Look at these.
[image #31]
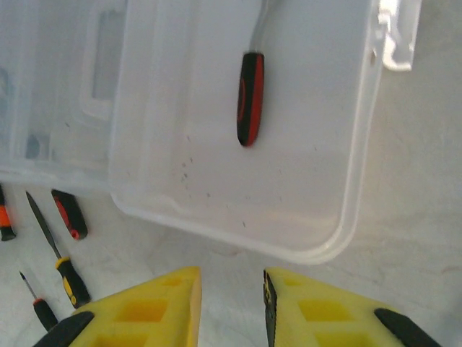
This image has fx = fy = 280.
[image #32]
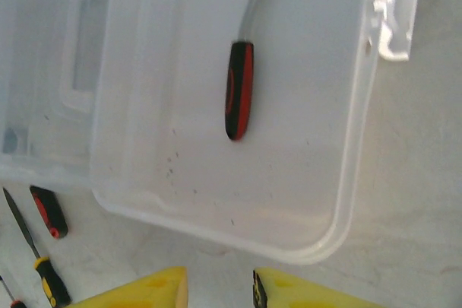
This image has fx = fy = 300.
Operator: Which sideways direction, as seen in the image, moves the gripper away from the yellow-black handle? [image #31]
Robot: right
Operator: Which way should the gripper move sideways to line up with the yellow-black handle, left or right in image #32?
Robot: left
